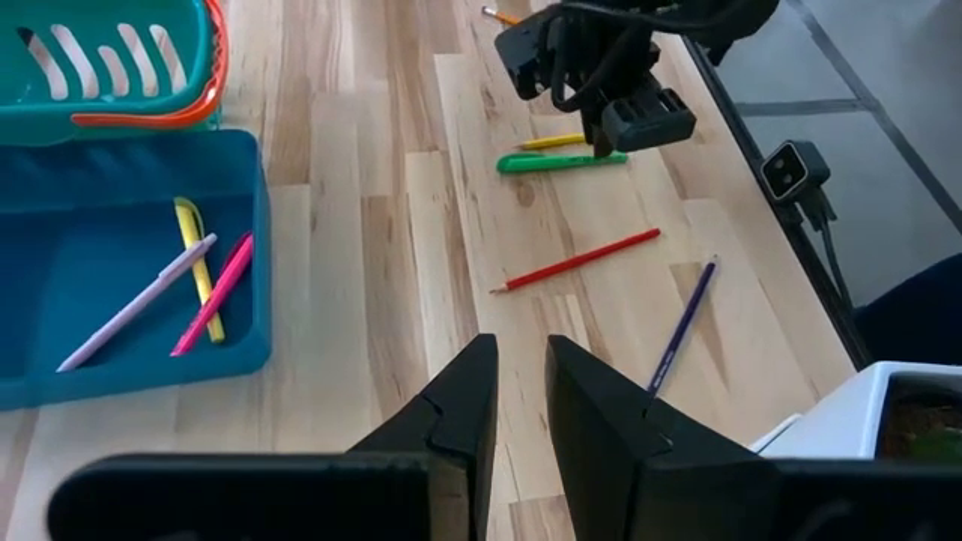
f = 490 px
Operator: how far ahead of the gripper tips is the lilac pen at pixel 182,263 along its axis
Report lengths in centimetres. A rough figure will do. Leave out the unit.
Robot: 26
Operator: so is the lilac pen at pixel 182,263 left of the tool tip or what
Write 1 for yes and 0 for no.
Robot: 1
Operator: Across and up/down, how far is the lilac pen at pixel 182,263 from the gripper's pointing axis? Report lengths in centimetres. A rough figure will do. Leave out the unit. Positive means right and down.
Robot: (-24, 6)
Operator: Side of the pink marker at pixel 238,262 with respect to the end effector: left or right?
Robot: left
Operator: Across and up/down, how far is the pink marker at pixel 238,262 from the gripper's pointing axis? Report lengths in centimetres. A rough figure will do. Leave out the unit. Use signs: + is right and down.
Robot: (-21, 7)
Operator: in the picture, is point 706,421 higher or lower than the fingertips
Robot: lower
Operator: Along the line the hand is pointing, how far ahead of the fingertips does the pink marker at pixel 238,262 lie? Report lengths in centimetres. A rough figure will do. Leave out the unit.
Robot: 27
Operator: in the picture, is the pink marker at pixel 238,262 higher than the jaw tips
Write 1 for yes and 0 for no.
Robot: 1
